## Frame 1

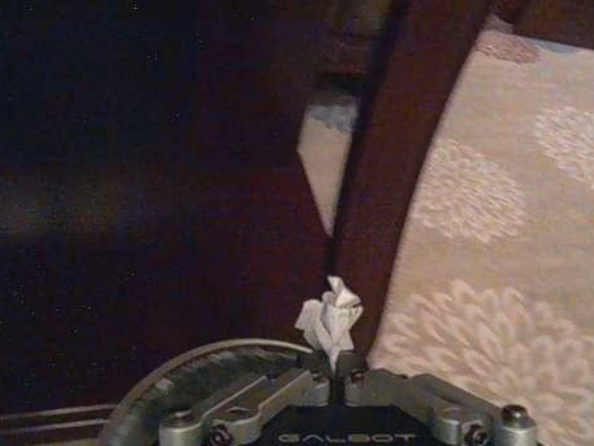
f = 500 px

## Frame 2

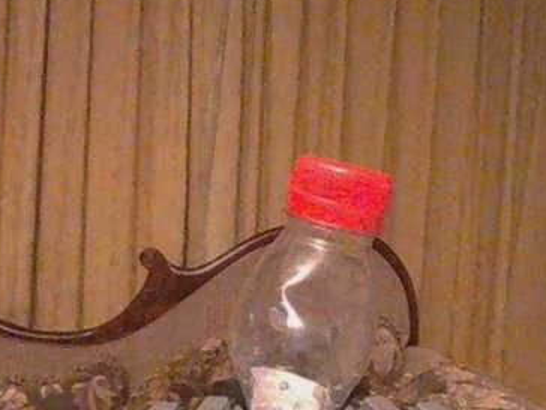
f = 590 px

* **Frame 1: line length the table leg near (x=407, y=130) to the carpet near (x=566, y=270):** 65.4cm
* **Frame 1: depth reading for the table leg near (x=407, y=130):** 41.5cm
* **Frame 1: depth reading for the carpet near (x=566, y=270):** 90.1cm
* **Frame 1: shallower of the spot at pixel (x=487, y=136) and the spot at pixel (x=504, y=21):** the spot at pixel (x=487, y=136)
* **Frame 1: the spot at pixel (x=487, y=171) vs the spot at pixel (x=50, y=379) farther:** the spot at pixel (x=487, y=171)
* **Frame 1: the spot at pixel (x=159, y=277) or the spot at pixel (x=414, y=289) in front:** the spot at pixel (x=159, y=277)
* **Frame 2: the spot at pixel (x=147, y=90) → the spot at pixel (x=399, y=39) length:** 100.2cm
